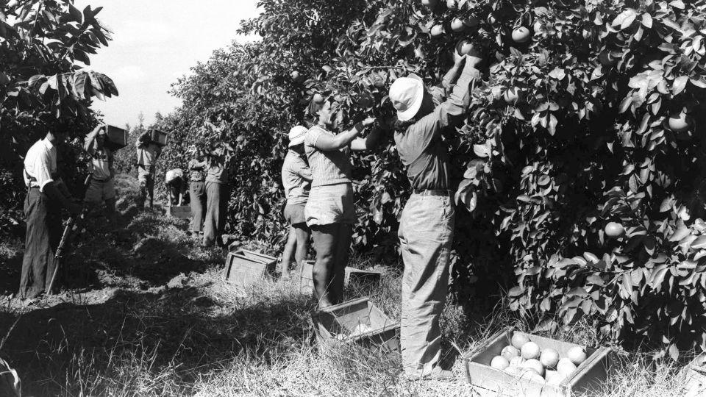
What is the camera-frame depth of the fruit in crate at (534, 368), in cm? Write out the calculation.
Edge pixels: (522, 363), (544, 372)
True size across the line of sight ~ 12.3 cm
Apparent size = sqrt((544 - 522)**2 + (372 - 363)**2) = 24 px
Focal length ~ 540 px
Distance from the camera = focal length * true size / apparent size = 540 * 12.3 / 24 = 276.8 cm
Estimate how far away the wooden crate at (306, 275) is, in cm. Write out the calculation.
Edge pixels: (307, 260), (305, 294)
True size across the line of sight ~ 29.6 cm
Apparent size = sqrt((307 - 305)**2 + (294 - 260)**2) = 34 px
Distance from the camera = focal length * true size / apparent size = 540 * 29.6 / 34 = 470.1 cm
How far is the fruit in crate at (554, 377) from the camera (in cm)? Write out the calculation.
Edge pixels: (544, 377), (565, 377)
True size across the line of sight ~ 10.7 cm
Apparent size = 565 - 544 = 21 px
Distance from the camera = focal length * true size / apparent size = 540 * 10.7 / 21 = 275.1 cm
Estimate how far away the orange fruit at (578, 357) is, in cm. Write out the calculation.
Edge pixels: (571, 347), (583, 361)
True size across the line of sight ~ 9.8 cm
Apparent size = sqrt((583 - 571)**2 + (361 - 347)**2) = 18 px
Distance from the camera = focal length * true size / apparent size = 540 * 9.8 / 18 = 294.0 cm
